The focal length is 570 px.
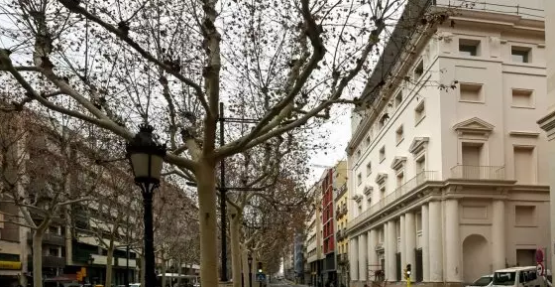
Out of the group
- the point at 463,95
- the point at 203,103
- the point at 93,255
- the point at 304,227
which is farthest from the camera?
the point at 93,255

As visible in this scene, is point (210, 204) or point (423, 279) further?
point (423, 279)

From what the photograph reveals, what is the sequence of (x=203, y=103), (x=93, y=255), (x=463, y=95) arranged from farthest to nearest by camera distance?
1. (x=93, y=255)
2. (x=463, y=95)
3. (x=203, y=103)

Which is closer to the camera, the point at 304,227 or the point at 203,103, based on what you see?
the point at 203,103

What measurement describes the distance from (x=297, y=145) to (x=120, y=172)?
10.3m

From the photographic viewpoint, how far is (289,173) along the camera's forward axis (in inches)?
1112

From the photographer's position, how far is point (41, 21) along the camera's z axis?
36.5 ft

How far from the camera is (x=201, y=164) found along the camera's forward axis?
12.1m

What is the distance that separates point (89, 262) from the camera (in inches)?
2562

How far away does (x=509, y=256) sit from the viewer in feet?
109

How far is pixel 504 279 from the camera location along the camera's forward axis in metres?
26.5

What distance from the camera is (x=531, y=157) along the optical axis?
34.4 m

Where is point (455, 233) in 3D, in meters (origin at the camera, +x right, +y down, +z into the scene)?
(10.33, 5.23, 32.79)

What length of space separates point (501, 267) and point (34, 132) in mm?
26066

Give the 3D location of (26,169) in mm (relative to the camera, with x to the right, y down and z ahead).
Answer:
(-12930, 1331, 29723)

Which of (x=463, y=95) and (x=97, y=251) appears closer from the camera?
(x=463, y=95)

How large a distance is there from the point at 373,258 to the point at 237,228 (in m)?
30.5

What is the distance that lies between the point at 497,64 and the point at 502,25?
233 cm

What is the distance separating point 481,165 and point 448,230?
4.51 metres

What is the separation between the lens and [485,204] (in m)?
33.5

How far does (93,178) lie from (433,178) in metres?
19.6

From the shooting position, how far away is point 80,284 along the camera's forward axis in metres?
56.2

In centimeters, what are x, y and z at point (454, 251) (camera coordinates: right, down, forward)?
(1023, 625, 3265)
